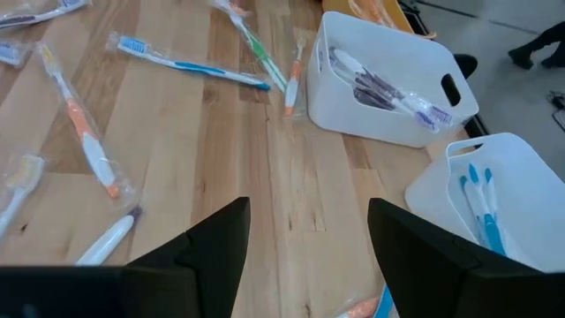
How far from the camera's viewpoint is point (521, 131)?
2.179 metres

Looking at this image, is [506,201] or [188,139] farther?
[506,201]

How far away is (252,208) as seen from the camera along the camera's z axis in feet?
0.914

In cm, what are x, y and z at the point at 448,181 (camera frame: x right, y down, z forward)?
(16.2, 2.1, 27.7)

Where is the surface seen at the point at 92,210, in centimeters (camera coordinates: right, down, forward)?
(-15.8, 4.2, 23.7)

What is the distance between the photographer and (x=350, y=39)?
0.390 metres

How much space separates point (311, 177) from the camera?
318 millimetres

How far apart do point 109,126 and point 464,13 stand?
158.42 inches

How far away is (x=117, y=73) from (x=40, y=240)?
190mm

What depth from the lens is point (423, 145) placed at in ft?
1.262

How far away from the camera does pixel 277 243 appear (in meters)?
0.267

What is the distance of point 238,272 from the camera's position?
9.1 centimetres

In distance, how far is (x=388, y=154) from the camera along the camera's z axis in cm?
37.2

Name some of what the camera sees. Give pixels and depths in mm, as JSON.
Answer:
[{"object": "white bin", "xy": [387, 84], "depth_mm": 364}]

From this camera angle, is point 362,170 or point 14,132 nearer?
point 14,132

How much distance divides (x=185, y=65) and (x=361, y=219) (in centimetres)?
27.3

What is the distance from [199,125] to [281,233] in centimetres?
14.5

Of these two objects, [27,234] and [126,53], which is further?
[126,53]
